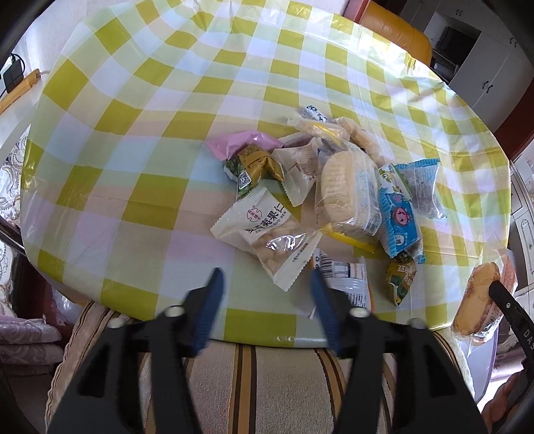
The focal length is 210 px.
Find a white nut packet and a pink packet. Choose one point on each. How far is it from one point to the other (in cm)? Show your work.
White nut packet: pixel (258, 225), depth ≈ 16.3 cm
Pink packet: pixel (225, 145), depth ≈ 17.3 cm
Offset in the image plane ≈ 7.8 cm
Depth offset = 17.3 - 16.3 = 1.0 cm
Straight-line distance = √(offset in the image plane² + depth offset²) = √(7.8² + 1.0²) = 7.9 cm
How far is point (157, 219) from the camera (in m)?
0.165
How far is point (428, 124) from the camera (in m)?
0.342
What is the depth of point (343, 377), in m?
0.115
